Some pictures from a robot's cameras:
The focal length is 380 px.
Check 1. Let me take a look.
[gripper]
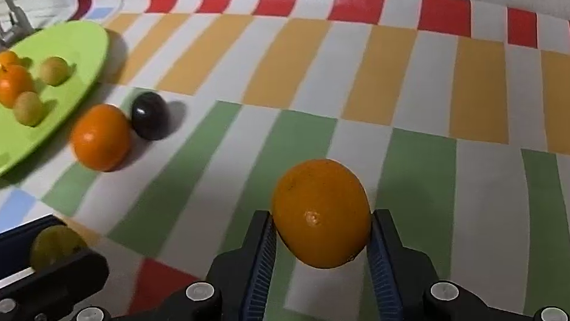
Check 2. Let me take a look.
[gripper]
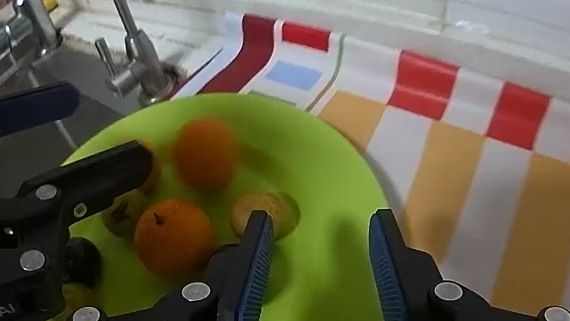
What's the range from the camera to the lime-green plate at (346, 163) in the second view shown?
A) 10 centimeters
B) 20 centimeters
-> B
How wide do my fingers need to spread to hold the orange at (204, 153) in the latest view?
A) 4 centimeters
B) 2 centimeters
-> A
